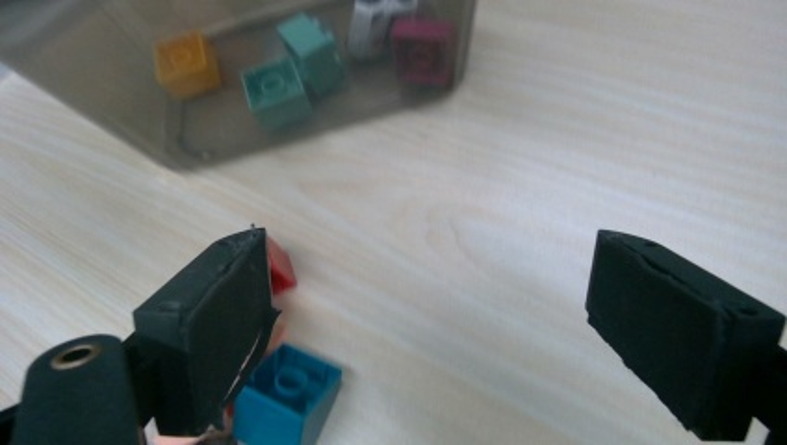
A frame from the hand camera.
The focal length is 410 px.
object width the teal brick located at (277,99): 3 cm
the teal brick located at (277,99) camera depth: 20 cm
